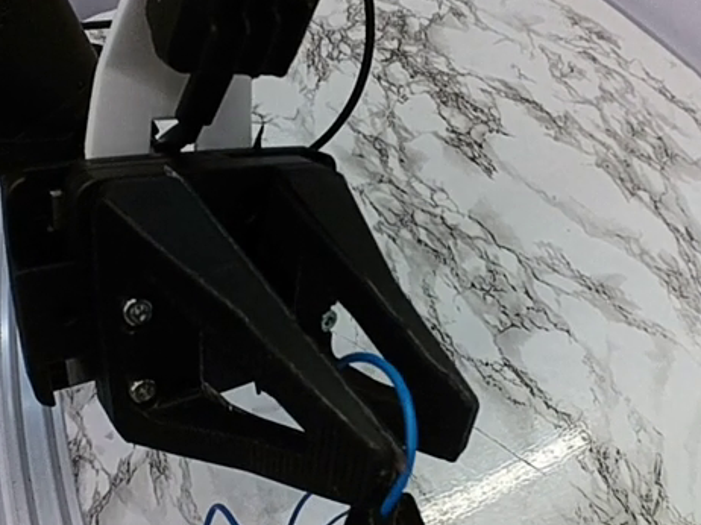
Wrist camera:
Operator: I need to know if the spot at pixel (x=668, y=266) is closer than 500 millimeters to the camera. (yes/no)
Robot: Yes
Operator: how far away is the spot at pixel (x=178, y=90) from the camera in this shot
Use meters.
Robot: 0.128 meters
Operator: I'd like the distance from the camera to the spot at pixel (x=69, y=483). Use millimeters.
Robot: 311 millimeters
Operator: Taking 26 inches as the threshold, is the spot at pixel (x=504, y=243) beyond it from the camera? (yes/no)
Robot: No
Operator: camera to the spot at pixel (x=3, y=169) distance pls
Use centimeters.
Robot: 15.4 centimeters
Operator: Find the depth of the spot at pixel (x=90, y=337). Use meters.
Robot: 0.123 meters
